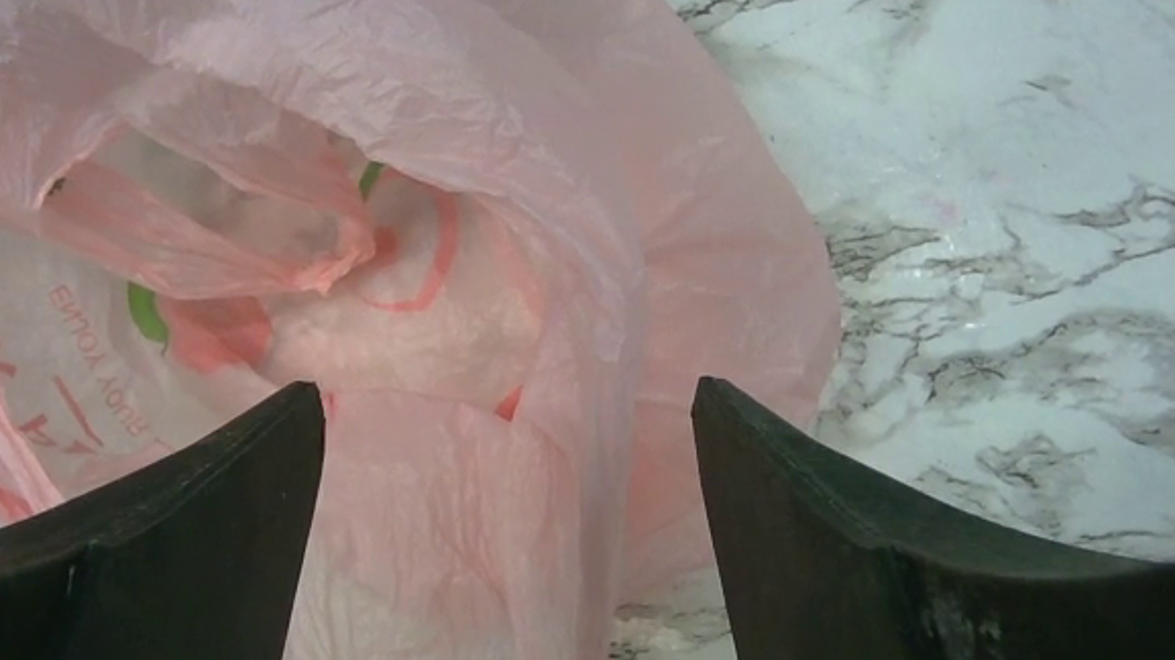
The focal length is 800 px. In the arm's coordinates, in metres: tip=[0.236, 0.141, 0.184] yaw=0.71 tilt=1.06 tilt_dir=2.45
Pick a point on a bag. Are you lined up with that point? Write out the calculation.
Bag: at (170, 17)
Spot straight below the gripper: (575, 408)
Gap right in the picture ≈ -0.089 m
Gap up in the picture ≈ 0.095 m
Picture right, in the arm's axes = (cos(yaw), sin(yaw)) = (cos(0.71), sin(0.71)) = (0.758, 0.652)
Picture up, in the arm's axes = (-sin(yaw), cos(yaw)) = (-0.652, 0.758)
Move = gap right * picture right + gap up * picture up = -0.089 * (0.758, 0.652) + 0.095 * (-0.652, 0.758) = (-0.129, 0.014) m
Goal = tip + move = (0.236, 0.141) + (-0.129, 0.014) = (0.107, 0.155) m
Length of the move = sqrt((-0.129)^2 + 0.014^2) = 0.130 m
Lined up (within 0.02 m)? 0.130 >= 0.02, so no
